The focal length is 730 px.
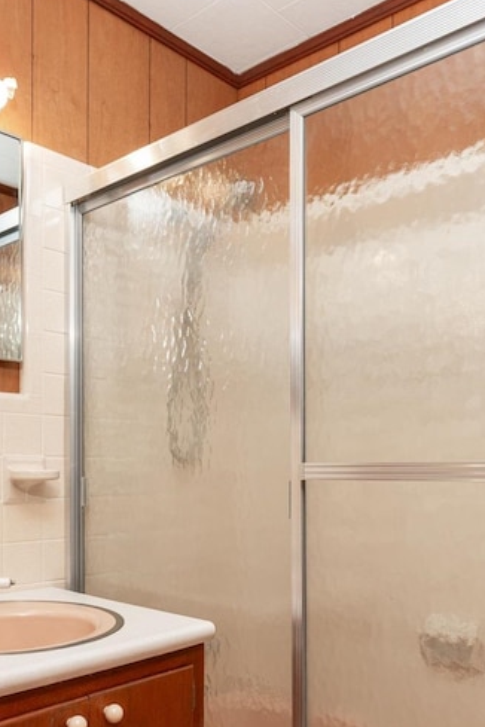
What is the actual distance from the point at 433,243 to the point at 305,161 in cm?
37

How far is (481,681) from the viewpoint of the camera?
1215 millimetres

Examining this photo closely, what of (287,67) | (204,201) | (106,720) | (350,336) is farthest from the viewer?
(287,67)

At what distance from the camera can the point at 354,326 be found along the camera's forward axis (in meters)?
1.46

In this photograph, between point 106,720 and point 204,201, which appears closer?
point 106,720

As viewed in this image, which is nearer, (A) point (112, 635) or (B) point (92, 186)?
(A) point (112, 635)

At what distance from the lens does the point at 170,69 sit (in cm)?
253

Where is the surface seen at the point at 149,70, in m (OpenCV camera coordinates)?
(-0.30, -0.94, 2.45)

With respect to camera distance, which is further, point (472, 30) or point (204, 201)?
point (204, 201)

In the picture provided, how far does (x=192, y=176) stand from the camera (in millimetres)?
1867

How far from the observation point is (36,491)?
191cm

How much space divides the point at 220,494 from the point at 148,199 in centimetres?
82

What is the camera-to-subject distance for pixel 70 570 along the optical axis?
77.6 inches

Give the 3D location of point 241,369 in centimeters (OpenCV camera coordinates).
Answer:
(0, 2, 167)

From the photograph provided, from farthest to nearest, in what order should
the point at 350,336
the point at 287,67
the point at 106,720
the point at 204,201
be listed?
the point at 287,67 > the point at 204,201 > the point at 350,336 > the point at 106,720

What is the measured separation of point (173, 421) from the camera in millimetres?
1822

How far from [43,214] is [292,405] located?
0.98 m

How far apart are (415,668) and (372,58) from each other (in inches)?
45.2

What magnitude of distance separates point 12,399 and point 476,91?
50.5 inches

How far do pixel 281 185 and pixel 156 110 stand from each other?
1008 millimetres

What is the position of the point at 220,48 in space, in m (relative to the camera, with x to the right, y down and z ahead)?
(-0.08, -1.07, 2.61)

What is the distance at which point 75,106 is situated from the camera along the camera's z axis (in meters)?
2.19

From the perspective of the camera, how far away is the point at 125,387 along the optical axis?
6.41 feet
